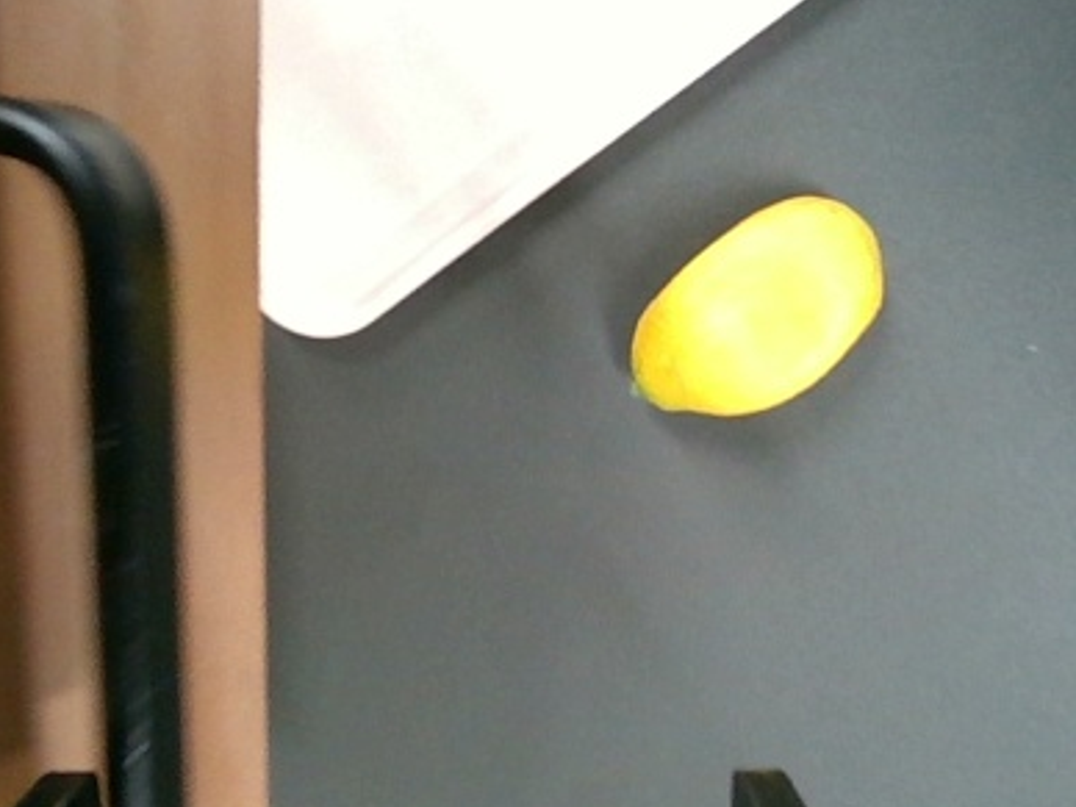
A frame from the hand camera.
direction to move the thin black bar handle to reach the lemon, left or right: right
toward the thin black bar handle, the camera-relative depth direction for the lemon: closer
